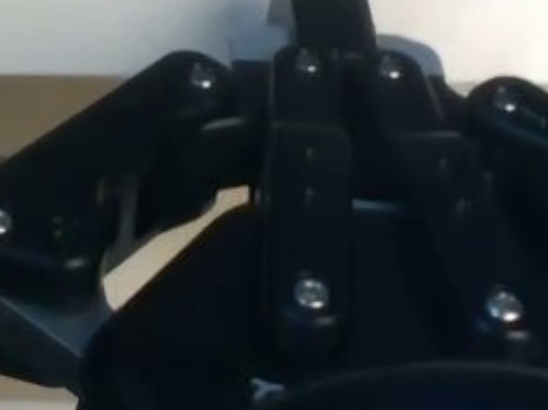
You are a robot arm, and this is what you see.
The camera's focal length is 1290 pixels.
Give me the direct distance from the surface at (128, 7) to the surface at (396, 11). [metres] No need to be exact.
0.06 m
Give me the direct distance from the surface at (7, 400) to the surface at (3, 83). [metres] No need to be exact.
0.16 m
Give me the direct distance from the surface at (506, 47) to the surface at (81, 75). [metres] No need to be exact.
0.09 m
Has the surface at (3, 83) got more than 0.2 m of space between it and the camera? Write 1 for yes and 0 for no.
1
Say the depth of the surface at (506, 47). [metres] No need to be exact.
0.29 m or so.
